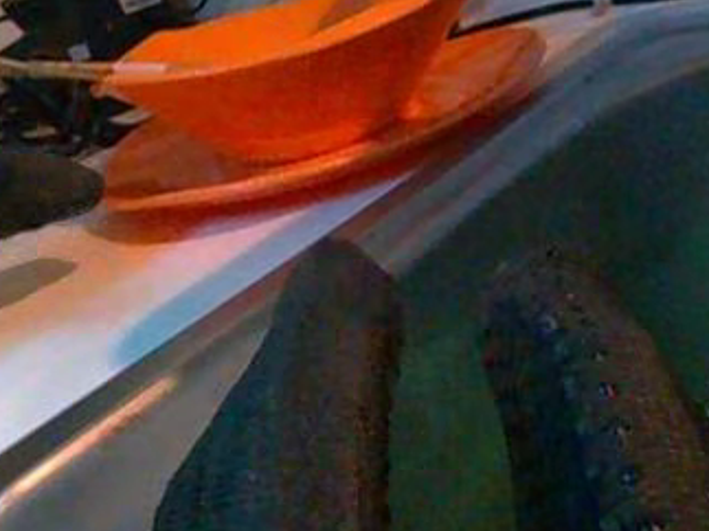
am i right that the point at x=319, y=16 is further from camera than the point at x=615, y=154
Yes or no?
Answer: yes
Need the closer of the point at x=473, y=115 and the point at x=321, y=284 to the camera.
Answer: the point at x=321, y=284
what depth is the point at x=176, y=514 at
Report lengths in centimetres.
Answer: 6.7 cm
What's the depth of the point at x=492, y=137 in this frame in centimetres?
Answer: 30.7 cm
I want to know how far the point at x=319, y=16 is from the point at x=615, y=154. Report lengths in centimetres.
Answer: 18.1 cm
Can you tell if the point at x=418, y=66 is more than 80 cm away from the camera? Yes or no?
Answer: no
I'm wondering how far the point at x=321, y=284 is from the point at x=473, y=115. Report lengths in centimetres.
Answer: 22.9 cm
